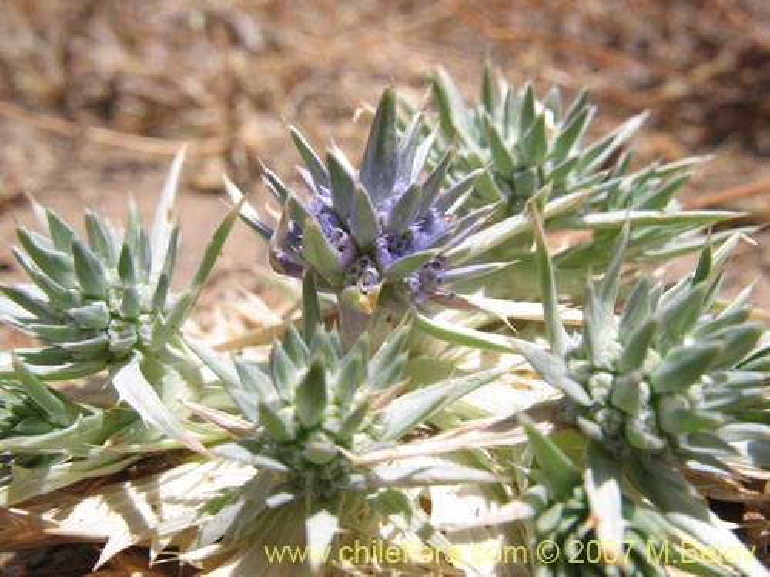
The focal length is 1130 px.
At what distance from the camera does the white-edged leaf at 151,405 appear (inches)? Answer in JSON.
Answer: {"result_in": 4}
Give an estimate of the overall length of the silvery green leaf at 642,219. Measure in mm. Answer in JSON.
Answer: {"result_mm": 20}
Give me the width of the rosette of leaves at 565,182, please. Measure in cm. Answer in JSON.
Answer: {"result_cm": 3}
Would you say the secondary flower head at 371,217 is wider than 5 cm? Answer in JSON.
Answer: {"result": false}
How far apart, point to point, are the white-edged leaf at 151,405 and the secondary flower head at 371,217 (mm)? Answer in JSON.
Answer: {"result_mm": 28}
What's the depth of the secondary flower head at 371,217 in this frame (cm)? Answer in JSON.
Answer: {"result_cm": 11}
